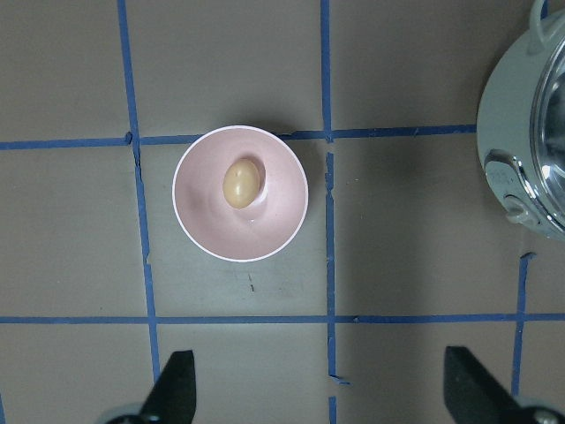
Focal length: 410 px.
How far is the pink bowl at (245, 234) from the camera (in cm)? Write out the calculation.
Real size ≈ 15.2 cm
Edges: (192, 145), (289, 242)
Size in pixels = sqrt((289 - 192)^2 + (242 - 145)^2) = 137 px
Distance = focal length * real size / size in pixels = 410 * 15.2 / 137 = 45.5 cm
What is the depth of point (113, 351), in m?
0.558
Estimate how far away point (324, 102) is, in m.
0.490
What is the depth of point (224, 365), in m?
0.555
